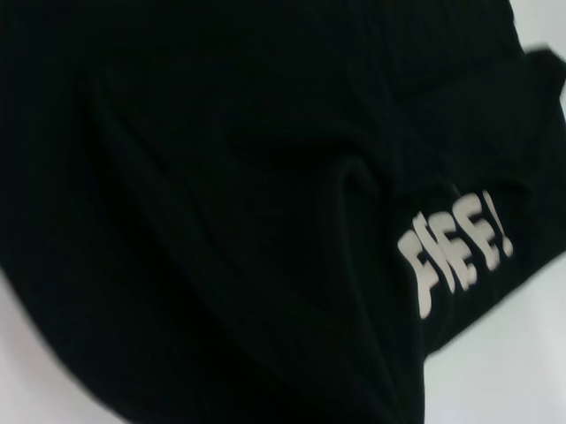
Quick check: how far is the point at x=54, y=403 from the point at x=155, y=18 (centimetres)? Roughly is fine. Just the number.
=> 18
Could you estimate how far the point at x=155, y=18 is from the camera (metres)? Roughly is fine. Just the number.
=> 0.26
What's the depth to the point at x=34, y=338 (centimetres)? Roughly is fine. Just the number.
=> 20
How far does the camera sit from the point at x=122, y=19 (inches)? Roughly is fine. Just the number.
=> 10
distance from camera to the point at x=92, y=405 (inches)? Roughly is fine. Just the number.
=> 8
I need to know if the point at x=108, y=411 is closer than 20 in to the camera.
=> Yep
